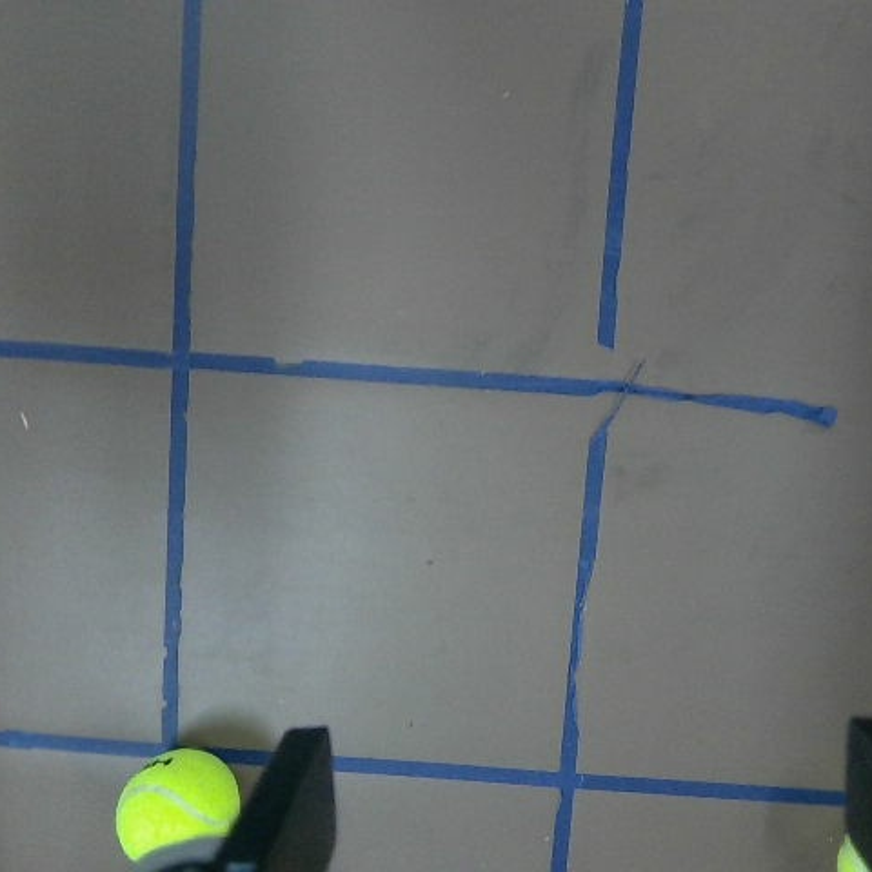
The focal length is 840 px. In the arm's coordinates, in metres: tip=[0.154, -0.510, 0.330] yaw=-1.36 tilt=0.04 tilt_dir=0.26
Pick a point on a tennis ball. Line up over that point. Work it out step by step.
Tennis ball: at (184, 794)
Where the gripper would land: (548, 503)
Offset right in the image ≈ -0.204 m
Offset up in the image ≈ -0.152 m
Image right, in the arm's axes = (cos(yaw), sin(yaw)) = (cos(-1.36), sin(-1.36)) = (0.209, -0.978)
Image up, in the arm's axes = (-sin(yaw), cos(yaw)) = (0.978, 0.209)
Move = offset right × image right + offset up × image up = -0.204 × (0.209, -0.978) + (-0.152) × (0.978, 0.209) = (-0.191, 0.168) m
Goal = tip + move = (0.154, -0.510) + (-0.191, 0.168) = (-0.037, -0.342) m
Length of the move = √((-0.191)² + 0.168²) = 0.254 m
Lined up already (within 0.02 m)? 0.254 ≥ 0.02, so no
